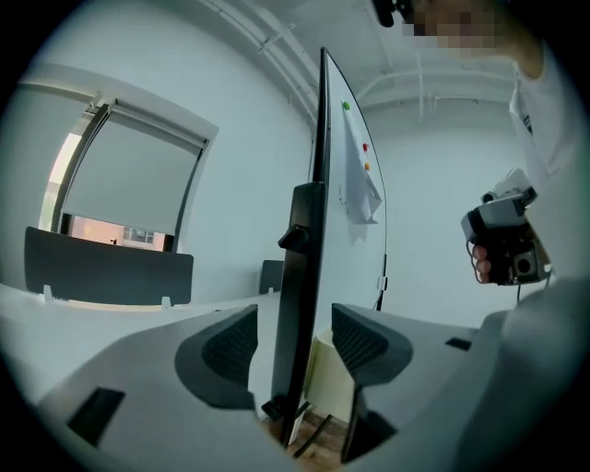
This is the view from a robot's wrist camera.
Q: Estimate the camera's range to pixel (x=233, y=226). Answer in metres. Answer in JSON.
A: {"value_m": 0.836}
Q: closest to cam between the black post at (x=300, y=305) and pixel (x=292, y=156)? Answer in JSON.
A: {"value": "black post at (x=300, y=305)"}
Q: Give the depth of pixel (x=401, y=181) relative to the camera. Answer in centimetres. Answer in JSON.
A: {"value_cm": 125.9}
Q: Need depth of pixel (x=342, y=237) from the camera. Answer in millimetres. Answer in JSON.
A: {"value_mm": 204}
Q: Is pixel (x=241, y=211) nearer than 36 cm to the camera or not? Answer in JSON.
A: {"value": false}
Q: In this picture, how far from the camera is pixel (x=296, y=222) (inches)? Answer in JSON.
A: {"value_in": 4.9}
